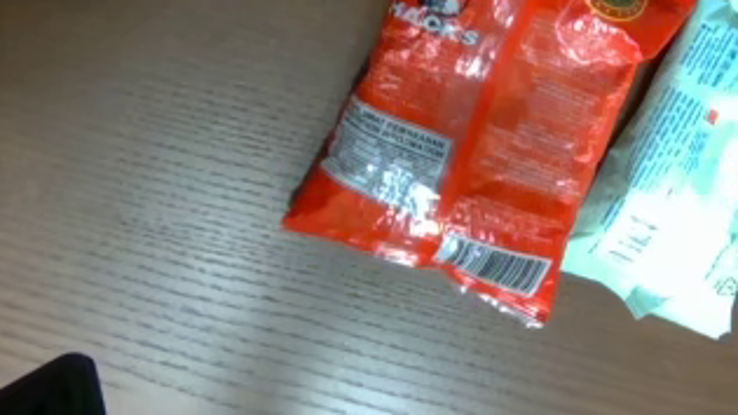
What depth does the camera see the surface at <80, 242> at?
Roughly 31.2 cm.

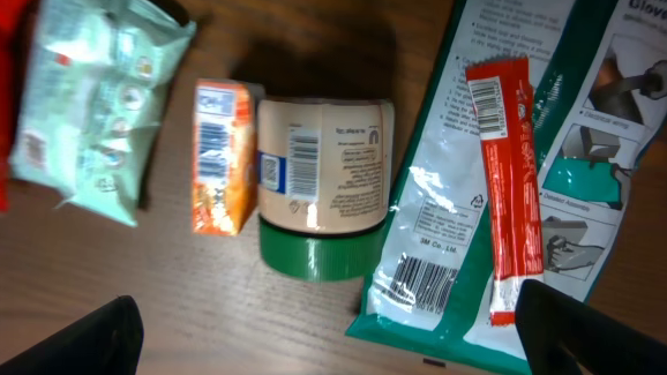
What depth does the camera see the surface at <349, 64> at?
Roughly 21.3 cm.

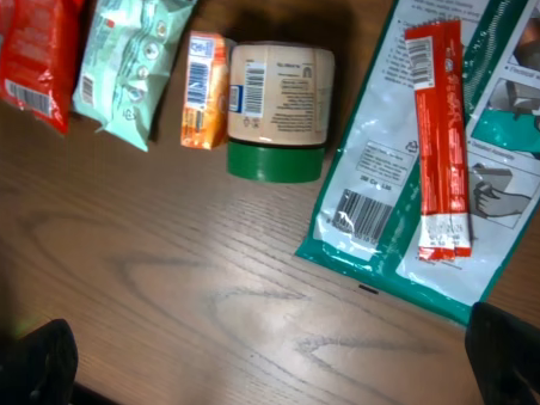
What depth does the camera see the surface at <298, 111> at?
Roughly 23.0 cm.

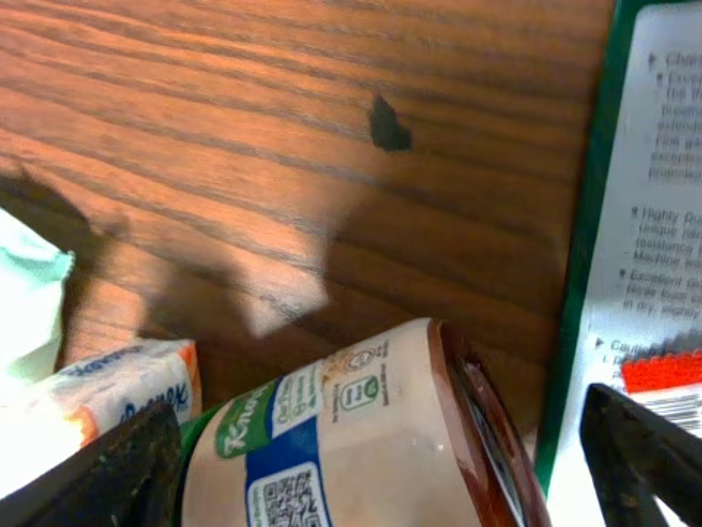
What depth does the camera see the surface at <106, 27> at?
Roughly 14.4 cm.

